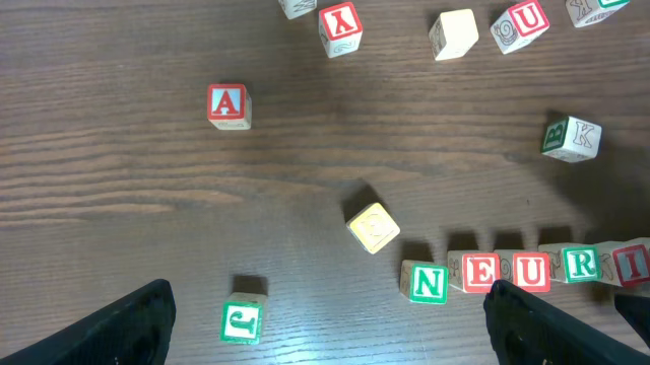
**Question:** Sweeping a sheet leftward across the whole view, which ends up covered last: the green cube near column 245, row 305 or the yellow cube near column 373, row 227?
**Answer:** the green cube

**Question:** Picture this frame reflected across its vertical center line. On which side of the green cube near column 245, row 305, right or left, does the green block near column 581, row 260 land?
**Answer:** left

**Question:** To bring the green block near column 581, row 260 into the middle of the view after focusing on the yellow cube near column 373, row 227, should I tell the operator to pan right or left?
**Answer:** right

